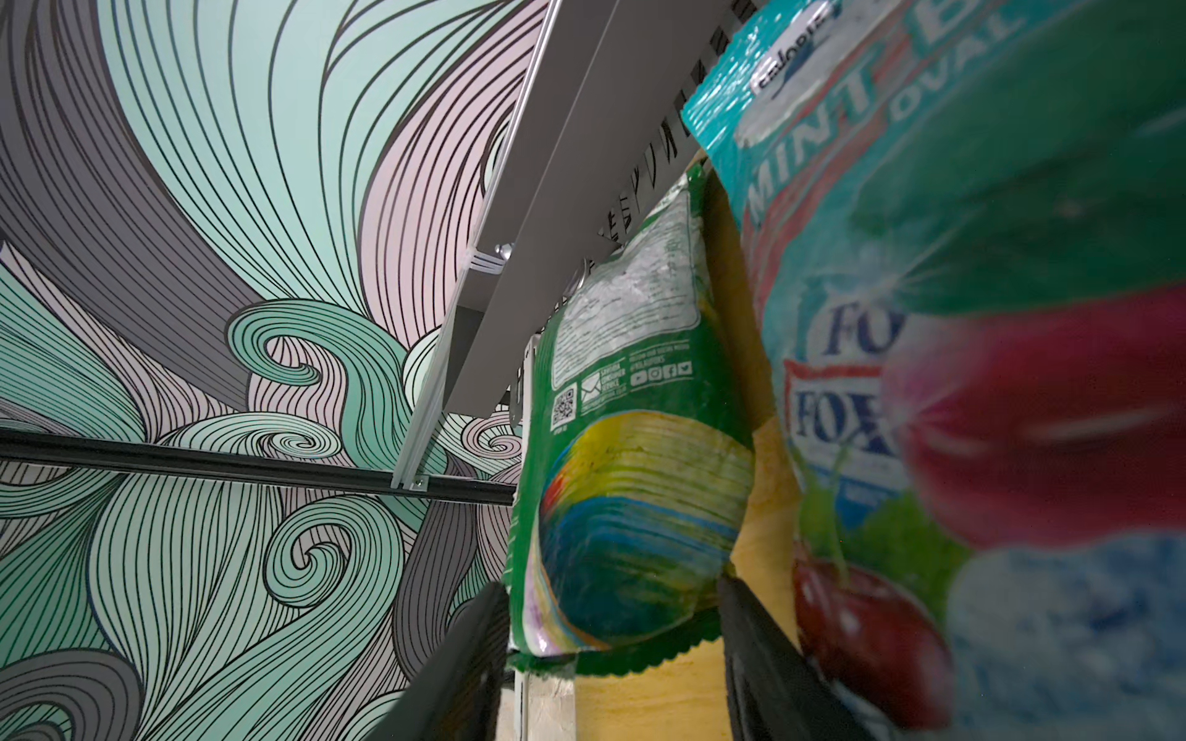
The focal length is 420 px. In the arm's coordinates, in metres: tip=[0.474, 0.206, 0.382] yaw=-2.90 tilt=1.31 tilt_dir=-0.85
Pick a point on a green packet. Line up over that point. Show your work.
Green packet: at (629, 488)
Spot straight below the gripper: (603, 602)
Offset right in the picture ≈ 0.015 m
Offset up in the picture ≈ 0.020 m
Picture right, in the arm's axes = (cos(yaw), sin(yaw)) = (cos(-2.90), sin(-2.90)) = (-0.971, -0.239)
Picture up, in the arm's axes = (-sin(yaw), cos(yaw)) = (0.239, -0.971)
Move = offset right * picture right + offset up * picture up = 0.015 * (-0.971, -0.239) + 0.020 * (0.239, -0.971) = (-0.010, -0.023) m
Goal = tip + move = (0.474, 0.206) + (-0.010, -0.023) = (0.464, 0.183) m
Distance to move = sqrt((-0.010)^2 + (-0.023)^2) = 0.025 m
Lined up already (within 0.02 m)? 0.025 >= 0.02, so no
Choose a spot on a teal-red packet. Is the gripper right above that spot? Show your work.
Teal-red packet: at (962, 385)
Spot straight below the gripper: (603, 602)
Offset right in the picture ≈ 0.077 m
Offset up in the picture ≈ 0.016 m
Picture right, in the arm's axes = (cos(yaw), sin(yaw)) = (cos(-2.90), sin(-2.90)) = (-0.971, -0.239)
Picture up, in the arm's axes = (-sin(yaw), cos(yaw)) = (0.239, -0.971)
Move = offset right * picture right + offset up * picture up = 0.077 * (-0.971, -0.239) + 0.016 * (0.239, -0.971) = (-0.071, -0.034) m
Goal = tip + move = (0.474, 0.206) + (-0.071, -0.034) = (0.403, 0.172) m
Distance to move = sqrt((-0.071)^2 + (-0.034)^2) = 0.079 m
Lined up (within 0.02 m)? 0.079 >= 0.02, so no
